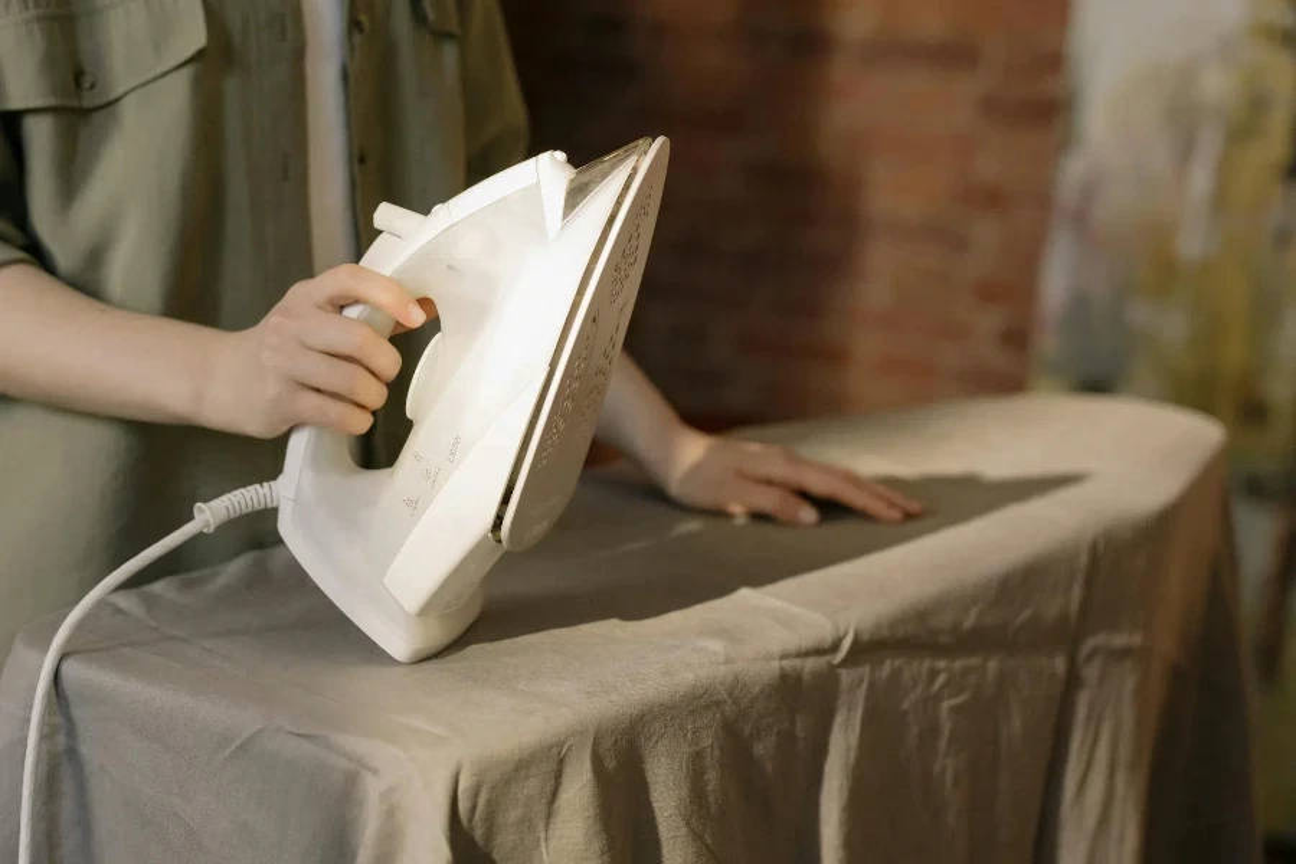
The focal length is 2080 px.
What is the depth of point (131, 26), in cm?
103.3
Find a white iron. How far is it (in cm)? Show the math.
Location: (477, 393)
Edge pixels: (360, 627), (645, 138)
Apparent span = √((645 - 360)² + (627 - 138)²) = 566 px
Physical span ≈ 26.0 cm
Depth = focal length · physical span / apparent span = 2080 · 26.0 / 566 = 95.5 cm
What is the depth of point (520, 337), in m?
0.937
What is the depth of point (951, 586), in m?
1.131
